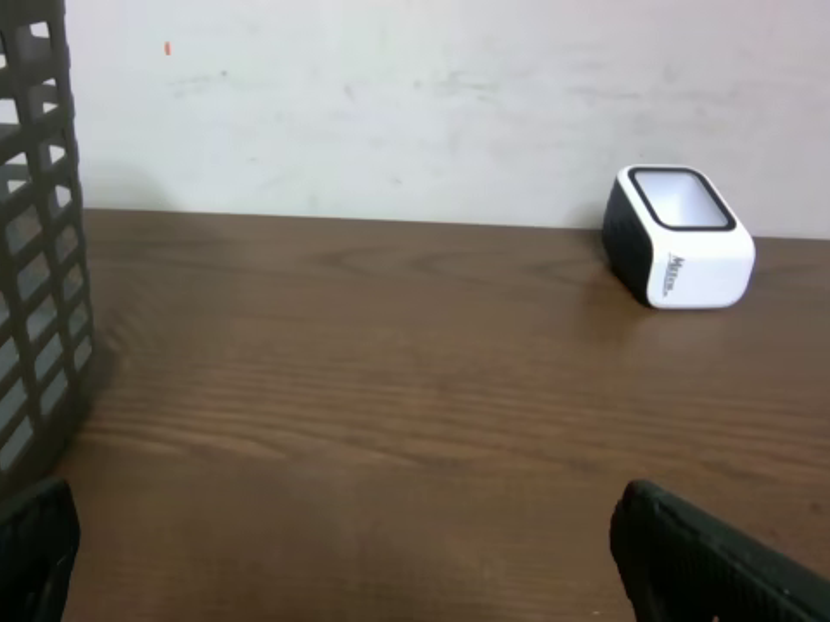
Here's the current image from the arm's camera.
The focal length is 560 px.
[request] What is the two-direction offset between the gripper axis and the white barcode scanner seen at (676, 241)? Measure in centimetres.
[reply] 26.2 cm to the right, then 7.1 cm down.
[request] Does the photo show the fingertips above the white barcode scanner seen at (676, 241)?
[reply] No.
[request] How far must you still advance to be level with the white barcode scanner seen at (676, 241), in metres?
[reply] 0.351 m.
